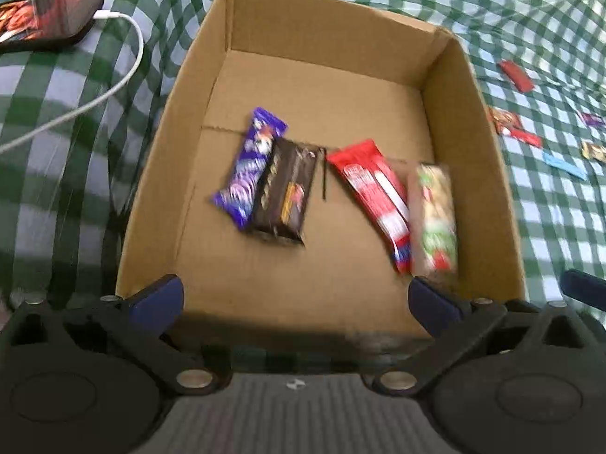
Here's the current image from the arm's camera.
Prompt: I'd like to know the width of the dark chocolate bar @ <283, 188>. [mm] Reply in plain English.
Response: The estimated width of the dark chocolate bar @ <283, 188> is 46 mm.

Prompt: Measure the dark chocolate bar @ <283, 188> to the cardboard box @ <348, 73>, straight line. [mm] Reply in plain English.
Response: The actual distance between the dark chocolate bar @ <283, 188> and the cardboard box @ <348, 73> is close to 198 mm.

